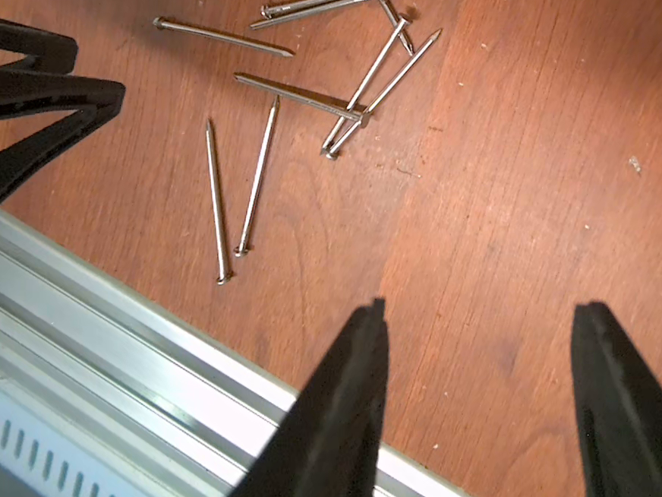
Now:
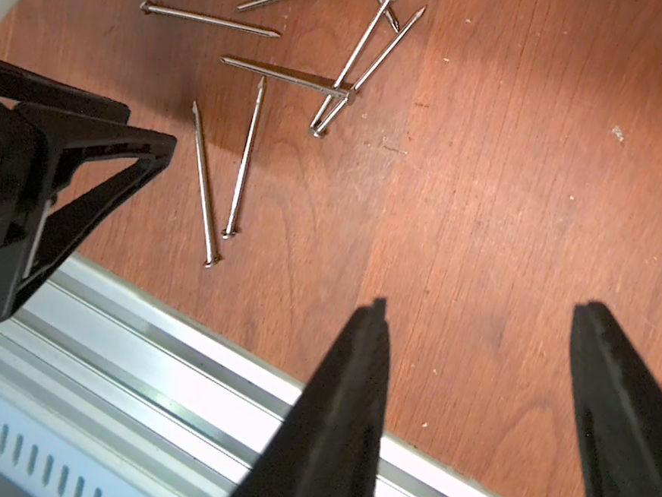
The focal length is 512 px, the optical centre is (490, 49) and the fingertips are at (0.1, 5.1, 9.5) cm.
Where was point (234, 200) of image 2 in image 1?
[246, 217]
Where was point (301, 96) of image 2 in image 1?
[313, 117]
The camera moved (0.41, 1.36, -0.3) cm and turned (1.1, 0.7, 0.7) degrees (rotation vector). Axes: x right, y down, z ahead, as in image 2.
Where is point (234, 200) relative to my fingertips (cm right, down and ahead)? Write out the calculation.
In image 1: (246, 217)
Lens distortion: small
Without the rotation = (246, 217) rotated by (-1.1, -0.7, -0.7) degrees = (239, 232)
Shift in y = 232 - 200 = 32 px
Pixels from centre = 232 - 49 = 183 px
Depth = (focal length × move down - pixels from centre × move ahead) / shift = (512 × 1.36 - 183 × (-0.3)) / 32 = (696.32 - (-54.9)) / 32 = 751.22 / 32 = 23.5 cm
Right of the camera ≈ -11.7 cm
Down from the camera ≈ 6.4 cm
From the fingertips = (right, down, depth) - fingertips = (-11.7, 6.4, 23.5) - (0.1, 5.1, 9.5) = (-11.8, 1.3, 14.0) cm
Would the fingertips close on that exact spot? no
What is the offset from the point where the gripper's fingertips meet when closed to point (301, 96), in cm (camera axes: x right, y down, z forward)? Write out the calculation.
In image 1: (313, 117)
Lens distortion: small, but non-square pixels can throw off triangulation
Depth by eye ≈ 23.4 cm
Right of the camera ≈ -8.7 cm
Down from the camera ≈ 2.0 cm
From the fingertips = (right, down, depth) - fingertips = (-8.7, 2.0, 23.4) - (0.1, 5.1, 9.5) = (-8.8, -3.1, 13.9) cm
Would the fingertips close on that exact spot? no
